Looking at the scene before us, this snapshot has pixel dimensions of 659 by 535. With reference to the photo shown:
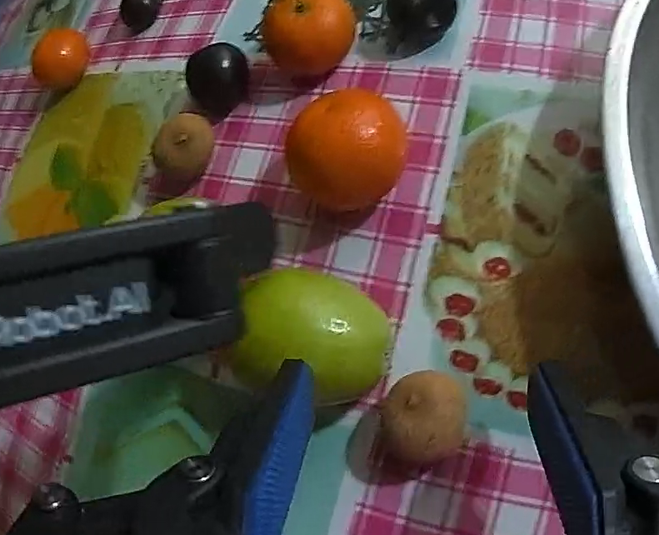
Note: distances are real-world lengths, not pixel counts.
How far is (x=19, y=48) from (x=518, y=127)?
0.35m

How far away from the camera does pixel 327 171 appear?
0.489 ft

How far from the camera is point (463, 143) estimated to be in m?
0.17

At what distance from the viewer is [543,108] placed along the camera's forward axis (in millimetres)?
159

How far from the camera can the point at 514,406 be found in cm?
14.0

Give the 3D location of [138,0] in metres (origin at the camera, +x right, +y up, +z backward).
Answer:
(-0.108, 0.138, -0.234)

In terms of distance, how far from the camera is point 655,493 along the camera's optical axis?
0.196 ft

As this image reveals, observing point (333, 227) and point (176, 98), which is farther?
point (176, 98)

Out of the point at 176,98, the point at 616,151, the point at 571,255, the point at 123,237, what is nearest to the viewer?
the point at 123,237

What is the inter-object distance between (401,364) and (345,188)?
56mm

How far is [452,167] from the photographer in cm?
16.6

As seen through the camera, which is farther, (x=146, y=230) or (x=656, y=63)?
(x=656, y=63)

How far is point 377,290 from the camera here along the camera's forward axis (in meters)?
0.17

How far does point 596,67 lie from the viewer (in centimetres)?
15.5

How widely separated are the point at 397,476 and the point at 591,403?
62mm

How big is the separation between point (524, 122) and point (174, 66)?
16.7 centimetres

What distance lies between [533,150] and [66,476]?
0.22 meters

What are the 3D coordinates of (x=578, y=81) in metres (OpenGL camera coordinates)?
(0.086, 0.066, -0.156)

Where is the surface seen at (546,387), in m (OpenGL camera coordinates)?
(0.044, -0.025, -0.096)

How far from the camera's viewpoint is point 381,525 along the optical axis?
143mm

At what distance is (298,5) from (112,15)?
167 mm

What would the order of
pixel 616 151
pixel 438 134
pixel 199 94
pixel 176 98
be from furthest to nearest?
pixel 176 98 > pixel 199 94 > pixel 438 134 > pixel 616 151

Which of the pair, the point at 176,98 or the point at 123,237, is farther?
the point at 176,98
